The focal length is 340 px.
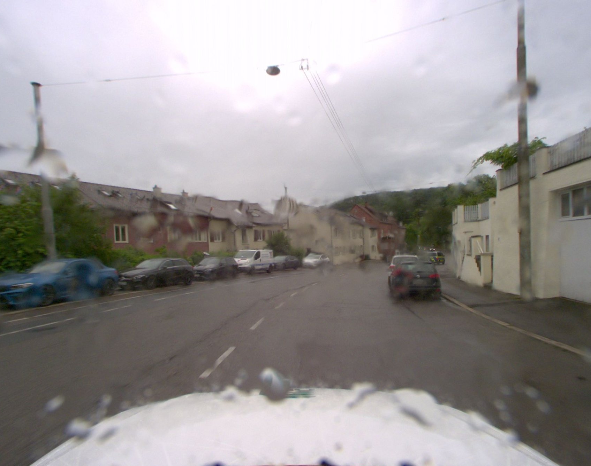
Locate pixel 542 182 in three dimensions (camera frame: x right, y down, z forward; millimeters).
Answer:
(7361, -1446, 10597)

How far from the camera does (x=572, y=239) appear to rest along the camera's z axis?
960cm

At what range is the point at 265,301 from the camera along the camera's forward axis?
1143cm

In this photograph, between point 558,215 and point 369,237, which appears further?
point 369,237

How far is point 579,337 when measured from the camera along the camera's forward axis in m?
6.12

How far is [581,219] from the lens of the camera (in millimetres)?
9287

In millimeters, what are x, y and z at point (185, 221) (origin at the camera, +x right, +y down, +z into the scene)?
(-10700, -1083, 32448)

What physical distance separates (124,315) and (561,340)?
381 inches

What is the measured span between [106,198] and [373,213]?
2286 inches

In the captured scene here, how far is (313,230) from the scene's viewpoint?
170ft

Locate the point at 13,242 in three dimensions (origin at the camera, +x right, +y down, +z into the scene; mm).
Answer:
(-11119, 360, 12853)

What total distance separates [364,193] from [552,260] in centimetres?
2705

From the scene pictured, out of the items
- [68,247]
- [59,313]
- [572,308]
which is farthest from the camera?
[68,247]

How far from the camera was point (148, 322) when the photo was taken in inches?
308

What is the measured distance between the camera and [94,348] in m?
5.47

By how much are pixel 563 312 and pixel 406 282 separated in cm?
474

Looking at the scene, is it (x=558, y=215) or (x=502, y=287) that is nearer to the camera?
(x=558, y=215)

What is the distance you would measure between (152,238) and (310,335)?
84.0ft

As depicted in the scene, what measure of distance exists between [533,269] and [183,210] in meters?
29.7

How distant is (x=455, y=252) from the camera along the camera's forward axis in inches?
1010

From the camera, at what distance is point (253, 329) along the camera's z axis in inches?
280

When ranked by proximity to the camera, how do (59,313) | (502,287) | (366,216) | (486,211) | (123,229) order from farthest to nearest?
(366,216), (123,229), (486,211), (502,287), (59,313)

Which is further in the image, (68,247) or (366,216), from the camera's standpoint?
(366,216)
